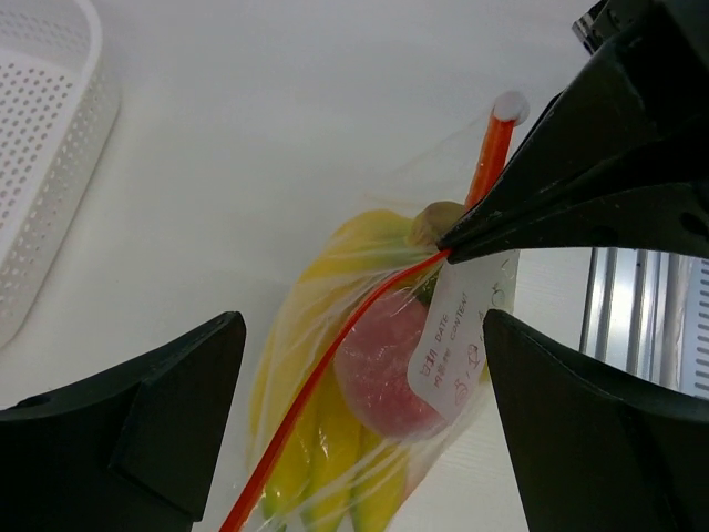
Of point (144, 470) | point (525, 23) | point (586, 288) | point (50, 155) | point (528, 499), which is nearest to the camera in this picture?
point (144, 470)

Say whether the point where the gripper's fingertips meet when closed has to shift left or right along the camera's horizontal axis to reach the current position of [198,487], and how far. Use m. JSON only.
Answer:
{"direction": "left", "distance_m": 0.042}

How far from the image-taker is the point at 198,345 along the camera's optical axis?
11.0 cm

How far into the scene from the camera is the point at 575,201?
0.411 ft

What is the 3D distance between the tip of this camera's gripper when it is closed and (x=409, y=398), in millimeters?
63

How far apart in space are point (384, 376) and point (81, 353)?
307mm

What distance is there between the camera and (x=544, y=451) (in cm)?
9.9

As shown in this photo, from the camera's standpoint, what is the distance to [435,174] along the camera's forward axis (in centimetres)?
43.1

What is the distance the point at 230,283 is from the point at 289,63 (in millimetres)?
241

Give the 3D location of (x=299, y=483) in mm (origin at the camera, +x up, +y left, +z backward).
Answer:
(-121, 34, -239)

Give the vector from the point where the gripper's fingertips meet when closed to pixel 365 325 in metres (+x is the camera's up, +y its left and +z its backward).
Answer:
(-0.009, -0.001, -0.058)

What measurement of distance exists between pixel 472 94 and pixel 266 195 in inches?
9.50

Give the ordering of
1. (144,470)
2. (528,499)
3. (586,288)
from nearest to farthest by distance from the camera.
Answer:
(144,470)
(528,499)
(586,288)

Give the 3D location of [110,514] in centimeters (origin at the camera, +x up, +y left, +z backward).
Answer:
(-4.4, 4.4, -7.6)

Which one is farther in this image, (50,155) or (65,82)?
(65,82)

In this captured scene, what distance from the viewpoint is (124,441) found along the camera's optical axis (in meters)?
0.077

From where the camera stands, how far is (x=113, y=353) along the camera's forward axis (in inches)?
14.66

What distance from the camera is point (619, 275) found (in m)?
0.416

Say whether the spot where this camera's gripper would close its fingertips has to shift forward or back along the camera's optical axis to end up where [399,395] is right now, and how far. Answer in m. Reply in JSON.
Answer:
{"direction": "forward", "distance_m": 0.045}

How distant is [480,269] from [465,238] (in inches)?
1.53

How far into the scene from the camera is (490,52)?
47.1 centimetres

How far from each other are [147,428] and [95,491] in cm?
1.6

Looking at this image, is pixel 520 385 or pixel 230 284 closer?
pixel 520 385

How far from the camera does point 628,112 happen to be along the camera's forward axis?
0.300 ft

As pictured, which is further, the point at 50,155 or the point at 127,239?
the point at 127,239

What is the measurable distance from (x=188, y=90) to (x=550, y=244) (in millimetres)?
419

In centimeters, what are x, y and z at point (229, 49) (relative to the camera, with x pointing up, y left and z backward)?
(23.0, 13.8, -45.5)
